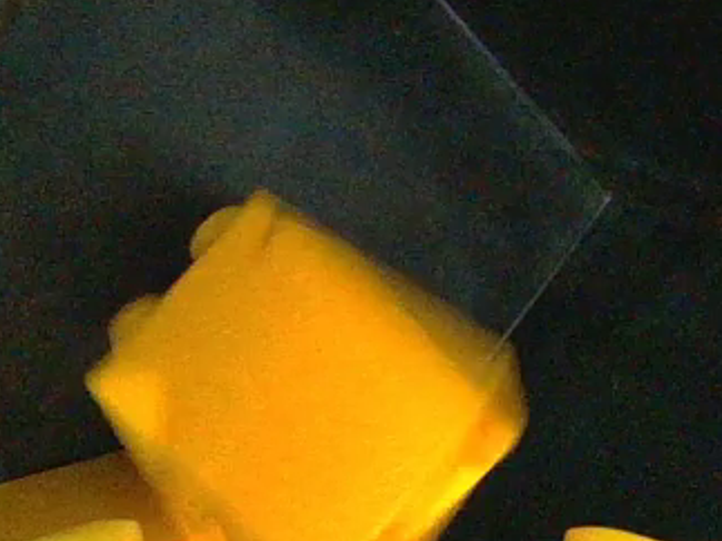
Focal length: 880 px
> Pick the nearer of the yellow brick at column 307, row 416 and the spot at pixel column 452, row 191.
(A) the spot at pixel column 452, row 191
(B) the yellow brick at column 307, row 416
(B)
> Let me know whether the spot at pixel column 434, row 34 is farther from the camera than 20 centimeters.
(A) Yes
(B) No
(B)
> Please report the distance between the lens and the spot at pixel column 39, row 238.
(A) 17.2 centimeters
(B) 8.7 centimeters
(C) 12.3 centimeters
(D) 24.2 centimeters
(C)
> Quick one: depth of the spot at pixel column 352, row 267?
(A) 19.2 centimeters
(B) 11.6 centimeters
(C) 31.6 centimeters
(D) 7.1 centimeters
(B)
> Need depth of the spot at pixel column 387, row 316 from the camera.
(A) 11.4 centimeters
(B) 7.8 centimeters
(A)
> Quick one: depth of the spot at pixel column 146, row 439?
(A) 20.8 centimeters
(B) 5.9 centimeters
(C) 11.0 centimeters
(C)
